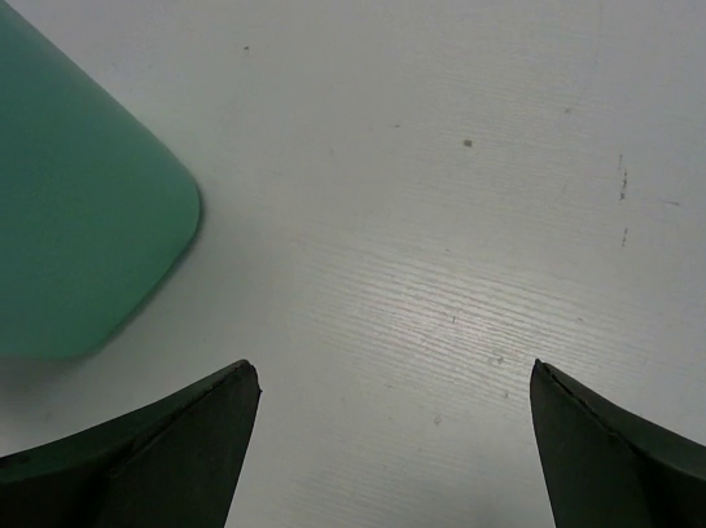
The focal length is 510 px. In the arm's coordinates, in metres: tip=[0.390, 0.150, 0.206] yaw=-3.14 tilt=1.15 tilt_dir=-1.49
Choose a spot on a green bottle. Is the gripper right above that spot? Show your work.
Green bottle: pixel (99, 203)
Where the gripper would land: (457, 415)
Gap right in the image ≈ -0.198 m
Gap up in the image ≈ 0.115 m
Image right, in the arm's axes = (cos(yaw), sin(yaw)) = (cos(-3.14), sin(-3.14)) = (-1.000, -0.002)
Image up, in the arm's axes = (-sin(yaw), cos(yaw)) = (0.002, -1.000)
Move = gap right × image right + gap up × image up = -0.198 × (-1.000, -0.002) + 0.115 × (0.002, -1.000) = (0.198, -0.115) m
Target = tip + move = (0.390, 0.150) + (0.198, -0.115) = (0.588, 0.035) m
Distance to move = √(0.198² + (-0.115)²) = 0.229 m
Lined up (within 0.02 m)? 0.229 ≥ 0.02, so no
